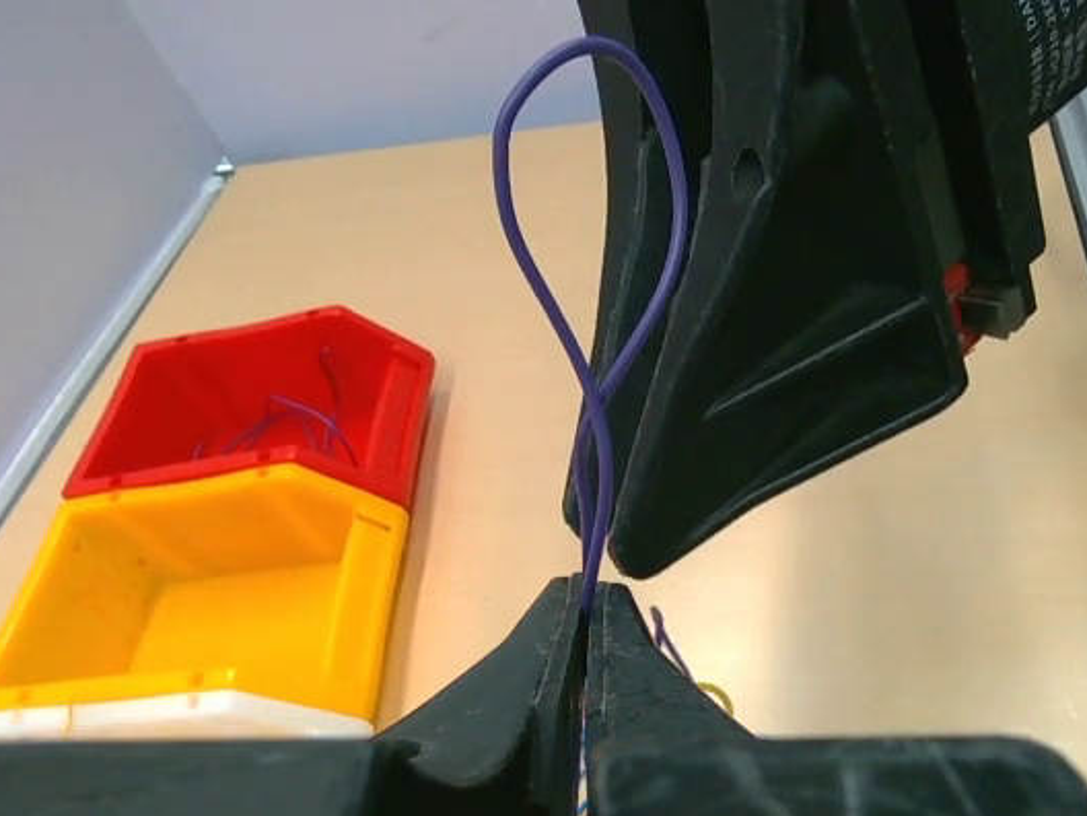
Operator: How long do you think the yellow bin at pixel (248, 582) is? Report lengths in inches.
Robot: 7.2
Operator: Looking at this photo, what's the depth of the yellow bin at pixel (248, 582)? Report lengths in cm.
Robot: 46.6
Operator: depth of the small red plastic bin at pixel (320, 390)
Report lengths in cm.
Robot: 51.4
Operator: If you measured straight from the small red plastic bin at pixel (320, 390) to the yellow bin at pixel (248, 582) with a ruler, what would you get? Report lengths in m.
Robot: 0.130
